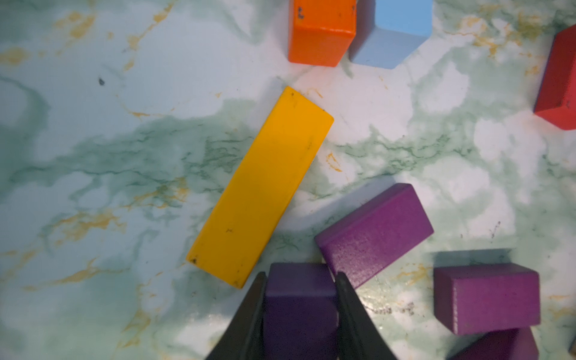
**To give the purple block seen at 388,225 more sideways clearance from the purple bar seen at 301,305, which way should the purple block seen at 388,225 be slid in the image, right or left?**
right

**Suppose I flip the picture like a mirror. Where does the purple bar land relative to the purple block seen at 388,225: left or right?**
right

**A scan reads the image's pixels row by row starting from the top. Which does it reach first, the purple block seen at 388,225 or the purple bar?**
the purple block

